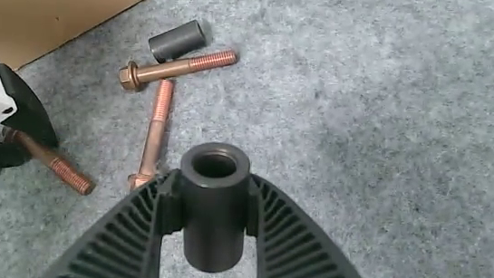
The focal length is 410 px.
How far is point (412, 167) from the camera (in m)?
0.219
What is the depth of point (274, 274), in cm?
8.9
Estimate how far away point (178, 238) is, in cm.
23.1
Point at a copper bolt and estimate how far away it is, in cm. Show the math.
Location: (133, 75)
Edge pixels: (120, 77), (234, 64)
Size in the image = √((234 − 120)² + (77 − 64)²) = 115 px
True size ≈ 7.4 cm
Depth = focal length × true size ÷ size in the image = 410 × 7.4 ÷ 115 = 26.4 cm
